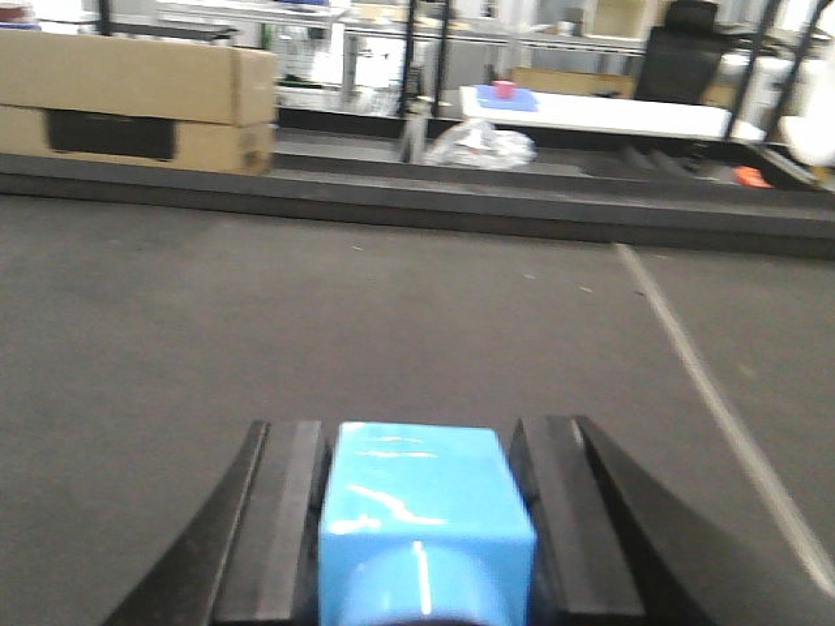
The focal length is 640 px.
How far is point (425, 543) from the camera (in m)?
0.084
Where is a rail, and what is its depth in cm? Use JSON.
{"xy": [457, 202], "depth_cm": 121.9}
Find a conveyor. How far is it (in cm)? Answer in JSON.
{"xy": [261, 313], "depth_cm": 85.8}
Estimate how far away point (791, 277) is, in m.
1.211
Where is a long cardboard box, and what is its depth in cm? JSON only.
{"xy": [129, 84], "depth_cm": 127.8}
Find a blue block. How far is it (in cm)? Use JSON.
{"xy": [418, 496], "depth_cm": 9.2}
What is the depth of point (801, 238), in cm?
135.3
